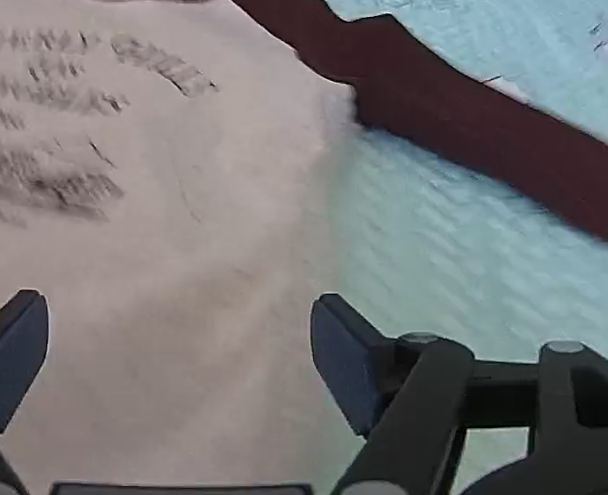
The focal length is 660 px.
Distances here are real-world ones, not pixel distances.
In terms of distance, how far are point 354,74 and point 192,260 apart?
0.19 meters

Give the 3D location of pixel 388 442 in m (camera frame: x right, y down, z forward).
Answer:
(0.010, 0.022, 0.073)

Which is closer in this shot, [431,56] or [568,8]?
[431,56]

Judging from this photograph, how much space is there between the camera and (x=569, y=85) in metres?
0.55

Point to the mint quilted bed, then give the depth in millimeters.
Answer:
[494,244], 368 millimeters

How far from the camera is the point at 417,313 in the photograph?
320 millimetres

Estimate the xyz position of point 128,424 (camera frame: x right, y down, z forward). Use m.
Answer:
(-0.064, 0.069, 0.241)

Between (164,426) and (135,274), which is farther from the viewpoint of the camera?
(135,274)

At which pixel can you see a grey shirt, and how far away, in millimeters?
(4, 190), 327 millimeters

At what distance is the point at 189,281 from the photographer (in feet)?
0.97

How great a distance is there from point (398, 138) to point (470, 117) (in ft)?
0.17

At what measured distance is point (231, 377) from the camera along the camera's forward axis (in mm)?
260

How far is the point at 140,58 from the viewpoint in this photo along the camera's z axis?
0.44 metres

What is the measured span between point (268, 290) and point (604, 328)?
18.2 centimetres

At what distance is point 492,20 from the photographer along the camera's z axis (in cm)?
63.0

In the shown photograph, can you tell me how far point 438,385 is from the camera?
0.09 m

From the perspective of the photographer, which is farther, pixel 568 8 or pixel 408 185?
pixel 568 8

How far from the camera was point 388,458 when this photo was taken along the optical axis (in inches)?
2.76

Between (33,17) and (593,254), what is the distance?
438 mm
